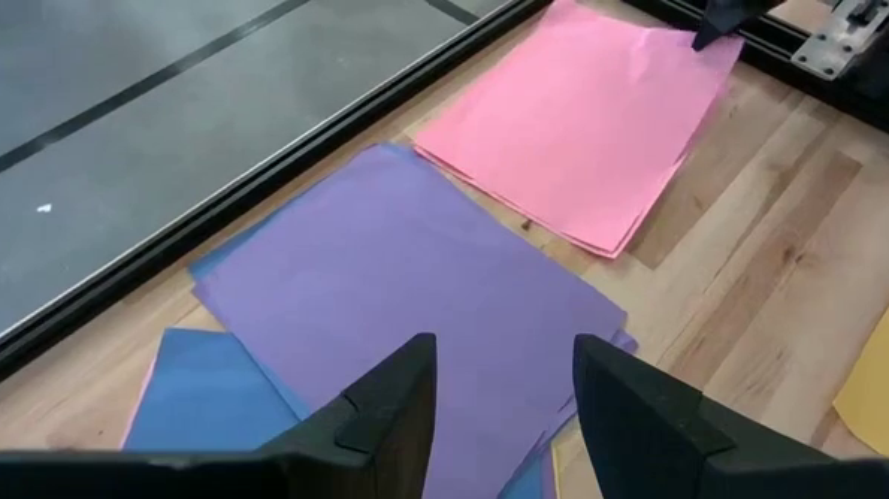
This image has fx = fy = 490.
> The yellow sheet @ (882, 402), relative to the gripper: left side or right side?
right
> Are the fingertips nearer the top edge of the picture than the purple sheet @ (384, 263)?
no
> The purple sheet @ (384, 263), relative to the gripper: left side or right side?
left
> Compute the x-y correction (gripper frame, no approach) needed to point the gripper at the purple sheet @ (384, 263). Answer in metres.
left by 0.076 metres / down by 0.086 metres
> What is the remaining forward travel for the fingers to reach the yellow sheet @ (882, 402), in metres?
0.225 metres
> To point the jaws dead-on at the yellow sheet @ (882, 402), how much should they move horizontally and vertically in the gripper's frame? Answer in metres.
right by 0.326 metres / down by 0.170 metres
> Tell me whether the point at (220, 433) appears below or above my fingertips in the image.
below
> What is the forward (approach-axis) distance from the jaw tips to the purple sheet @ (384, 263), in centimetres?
31.8 centimetres
